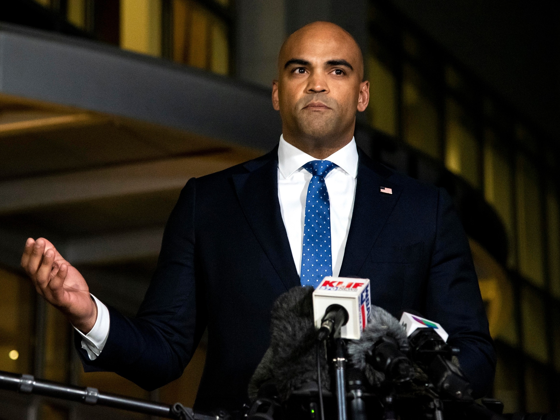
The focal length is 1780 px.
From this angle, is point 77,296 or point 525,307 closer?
point 77,296

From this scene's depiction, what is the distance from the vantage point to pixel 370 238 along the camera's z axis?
5.08 metres

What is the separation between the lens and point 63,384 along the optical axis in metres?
3.87

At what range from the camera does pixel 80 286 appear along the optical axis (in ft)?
14.0

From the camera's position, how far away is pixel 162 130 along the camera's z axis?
1434 cm

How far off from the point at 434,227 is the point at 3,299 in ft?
46.5

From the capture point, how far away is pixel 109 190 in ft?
56.7

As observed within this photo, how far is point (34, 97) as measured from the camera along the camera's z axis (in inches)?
509

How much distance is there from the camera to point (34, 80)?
13.0 meters

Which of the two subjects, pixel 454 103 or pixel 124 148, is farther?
pixel 454 103

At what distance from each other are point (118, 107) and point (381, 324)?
10.1m

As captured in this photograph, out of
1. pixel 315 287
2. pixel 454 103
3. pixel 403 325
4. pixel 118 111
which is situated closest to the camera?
pixel 403 325

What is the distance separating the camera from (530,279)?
39.0 meters

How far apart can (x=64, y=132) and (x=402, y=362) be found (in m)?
11.4

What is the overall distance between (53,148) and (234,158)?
5.27ft

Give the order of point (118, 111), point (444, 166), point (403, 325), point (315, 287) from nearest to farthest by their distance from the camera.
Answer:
point (403, 325)
point (315, 287)
point (118, 111)
point (444, 166)

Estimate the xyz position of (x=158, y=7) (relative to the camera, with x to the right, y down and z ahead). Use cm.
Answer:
(-132, -219, 1924)

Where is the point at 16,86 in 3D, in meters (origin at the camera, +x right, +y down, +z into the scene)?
(-1.90, -0.89, 12.80)

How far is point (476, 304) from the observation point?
198 inches

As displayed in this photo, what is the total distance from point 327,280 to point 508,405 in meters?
32.8

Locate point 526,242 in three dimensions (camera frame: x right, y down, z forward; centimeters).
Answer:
(550, 72, 3967)

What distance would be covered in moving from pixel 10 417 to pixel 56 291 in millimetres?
14338

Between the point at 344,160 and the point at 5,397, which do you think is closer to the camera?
the point at 344,160
